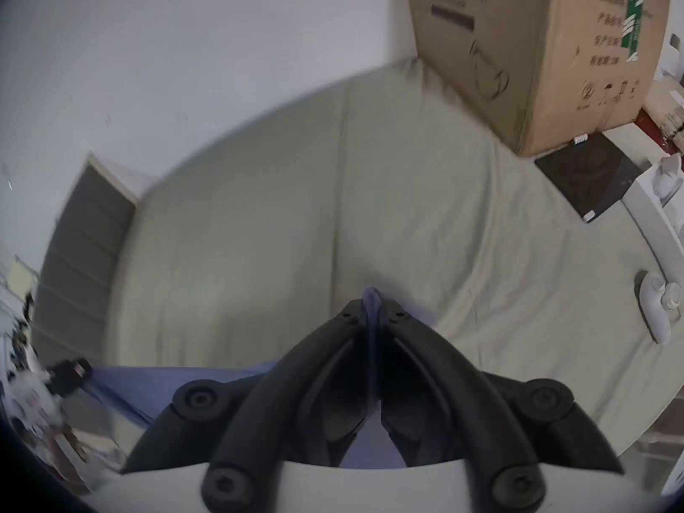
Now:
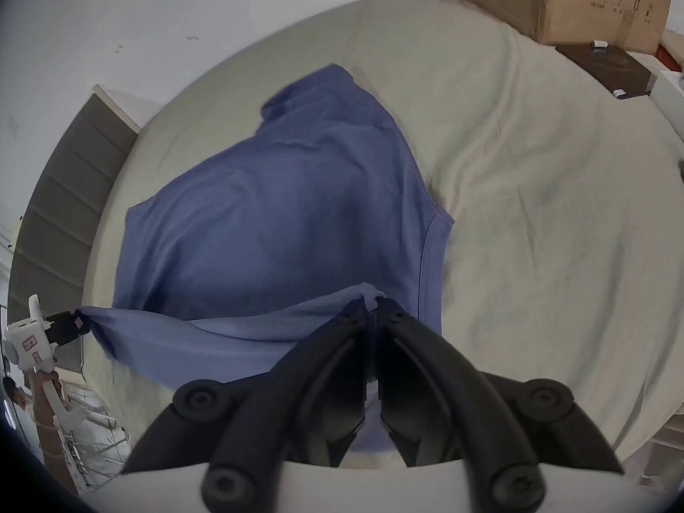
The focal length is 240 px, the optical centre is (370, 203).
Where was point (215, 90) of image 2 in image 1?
[213, 187]
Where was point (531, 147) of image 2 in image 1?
[494, 300]
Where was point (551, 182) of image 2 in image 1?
[504, 330]
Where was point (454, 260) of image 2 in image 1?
hidden
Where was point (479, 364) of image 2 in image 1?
hidden
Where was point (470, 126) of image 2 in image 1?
[447, 285]
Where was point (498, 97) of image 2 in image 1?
[473, 248]
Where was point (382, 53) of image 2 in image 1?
[373, 182]
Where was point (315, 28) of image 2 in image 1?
[304, 122]
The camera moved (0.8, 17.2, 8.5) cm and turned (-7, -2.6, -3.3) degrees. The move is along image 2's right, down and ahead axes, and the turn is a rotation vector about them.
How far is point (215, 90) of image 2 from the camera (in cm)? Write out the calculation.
In image 1: (213, 187)
Lens distortion: too large to triangulate
Depth: about 54.8 cm
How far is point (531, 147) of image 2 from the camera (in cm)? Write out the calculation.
In image 1: (494, 300)
Lens distortion: too large to triangulate
Depth: about 21.6 cm
